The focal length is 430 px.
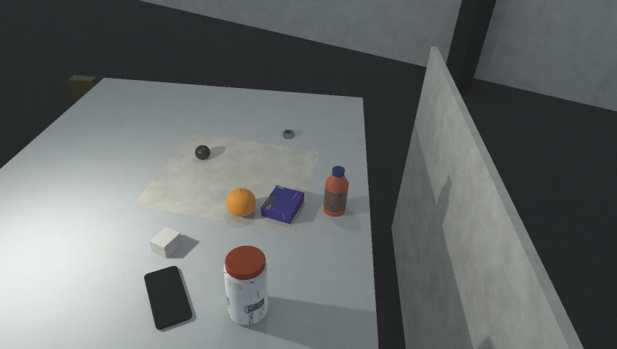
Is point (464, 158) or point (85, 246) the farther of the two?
point (464, 158)

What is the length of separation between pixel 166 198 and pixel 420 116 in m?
0.95

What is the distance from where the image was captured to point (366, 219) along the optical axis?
106.8 cm

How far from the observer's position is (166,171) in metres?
1.19

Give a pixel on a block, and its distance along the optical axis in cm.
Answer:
[166,242], 92.7 cm

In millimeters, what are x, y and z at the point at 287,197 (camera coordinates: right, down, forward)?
(-52, 58, 1079)

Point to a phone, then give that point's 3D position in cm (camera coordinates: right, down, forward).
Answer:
(167, 297), at (-27.6, 24.2, 84.3)

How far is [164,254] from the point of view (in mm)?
929

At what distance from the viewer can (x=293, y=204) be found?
41.62 inches

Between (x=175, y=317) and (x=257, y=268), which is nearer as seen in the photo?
(x=257, y=268)

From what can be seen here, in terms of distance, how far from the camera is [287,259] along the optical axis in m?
0.95

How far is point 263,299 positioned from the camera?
2.593ft

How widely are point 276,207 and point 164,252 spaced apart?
0.28m

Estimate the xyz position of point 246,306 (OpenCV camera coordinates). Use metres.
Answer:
(-0.112, 0.237, 0.772)

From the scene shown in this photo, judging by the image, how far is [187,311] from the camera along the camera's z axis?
32.27 inches

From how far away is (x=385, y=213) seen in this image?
209.6 cm

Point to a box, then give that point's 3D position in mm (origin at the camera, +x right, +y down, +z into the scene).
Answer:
(282,204), at (-63, 74, 1055)

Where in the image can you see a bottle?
(335, 193)

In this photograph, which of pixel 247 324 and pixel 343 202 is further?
pixel 343 202

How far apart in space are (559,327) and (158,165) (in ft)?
3.33

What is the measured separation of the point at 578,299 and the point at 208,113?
1613 mm
